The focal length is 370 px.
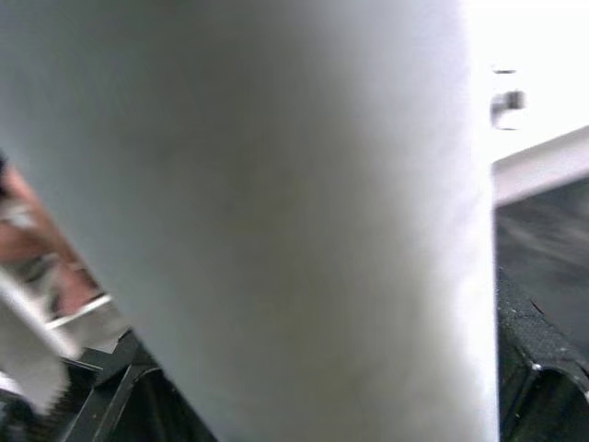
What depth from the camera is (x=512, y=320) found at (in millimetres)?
65

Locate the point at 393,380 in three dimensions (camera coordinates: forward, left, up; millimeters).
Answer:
(56, -15, -25)

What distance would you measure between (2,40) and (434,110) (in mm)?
48

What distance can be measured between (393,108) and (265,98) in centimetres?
1.5

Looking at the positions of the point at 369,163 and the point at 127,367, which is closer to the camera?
the point at 369,163

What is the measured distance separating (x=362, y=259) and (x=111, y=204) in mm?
31

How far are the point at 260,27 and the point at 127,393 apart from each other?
2.35 inches

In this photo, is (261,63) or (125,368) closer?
(261,63)

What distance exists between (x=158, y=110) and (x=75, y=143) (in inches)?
0.43

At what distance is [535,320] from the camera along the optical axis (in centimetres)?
6.5

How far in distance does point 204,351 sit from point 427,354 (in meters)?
0.033

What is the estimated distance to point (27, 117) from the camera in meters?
0.041

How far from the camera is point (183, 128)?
0.129 ft

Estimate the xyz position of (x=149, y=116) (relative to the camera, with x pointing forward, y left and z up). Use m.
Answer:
(0.039, 0.015, 0.010)

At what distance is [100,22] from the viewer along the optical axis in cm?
3.6

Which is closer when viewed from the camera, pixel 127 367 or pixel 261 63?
pixel 261 63

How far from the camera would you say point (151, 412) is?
0.212 ft

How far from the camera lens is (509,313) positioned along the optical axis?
0.066m

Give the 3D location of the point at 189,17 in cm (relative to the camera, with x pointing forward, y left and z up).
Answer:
(3.6, 1.0, 1.9)

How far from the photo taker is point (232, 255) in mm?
45

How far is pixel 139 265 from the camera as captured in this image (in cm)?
4.9
